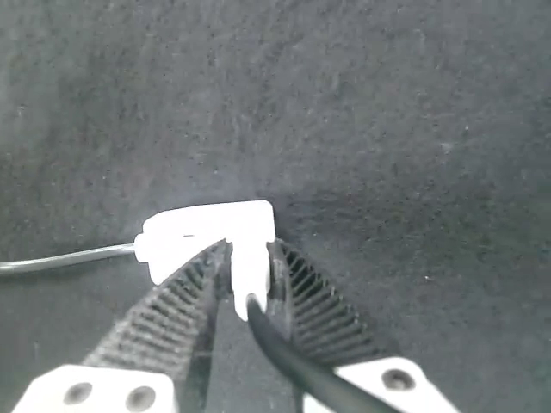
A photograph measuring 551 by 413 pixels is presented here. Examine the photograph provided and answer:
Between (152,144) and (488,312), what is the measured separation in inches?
6.10

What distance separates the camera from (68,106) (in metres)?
0.166

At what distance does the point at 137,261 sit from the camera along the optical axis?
0.173m

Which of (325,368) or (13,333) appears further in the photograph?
(13,333)

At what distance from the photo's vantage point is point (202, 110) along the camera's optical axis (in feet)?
0.524

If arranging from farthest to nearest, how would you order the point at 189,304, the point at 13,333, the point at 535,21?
the point at 13,333
the point at 535,21
the point at 189,304

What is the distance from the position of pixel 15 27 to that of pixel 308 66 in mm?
124

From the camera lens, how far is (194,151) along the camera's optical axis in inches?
6.40

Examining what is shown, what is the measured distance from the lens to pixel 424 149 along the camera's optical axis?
0.153 metres

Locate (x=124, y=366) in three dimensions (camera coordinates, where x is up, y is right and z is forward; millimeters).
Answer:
(-34, -30, 80)

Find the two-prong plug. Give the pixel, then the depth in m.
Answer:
(202, 231), 0.145 m

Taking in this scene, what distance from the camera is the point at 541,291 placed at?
0.157 meters

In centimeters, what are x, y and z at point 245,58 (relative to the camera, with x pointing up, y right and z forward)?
(5.7, -1.0, 15.5)

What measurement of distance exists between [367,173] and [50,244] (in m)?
0.143

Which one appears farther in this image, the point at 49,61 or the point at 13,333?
the point at 13,333

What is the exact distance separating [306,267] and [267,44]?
90mm

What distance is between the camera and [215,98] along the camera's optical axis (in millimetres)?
158

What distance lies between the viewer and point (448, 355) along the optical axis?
0.542 ft
